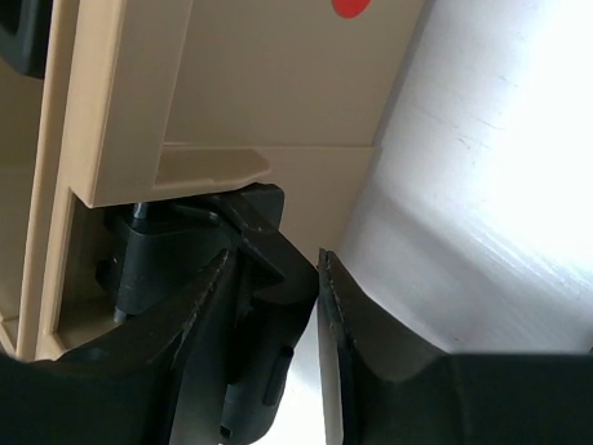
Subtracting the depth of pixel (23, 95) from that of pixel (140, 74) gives -8.6 in.
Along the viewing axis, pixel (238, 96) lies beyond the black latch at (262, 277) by 1.3 in.
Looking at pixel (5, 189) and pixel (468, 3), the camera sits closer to pixel (468, 3).
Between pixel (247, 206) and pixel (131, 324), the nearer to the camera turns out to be pixel (131, 324).
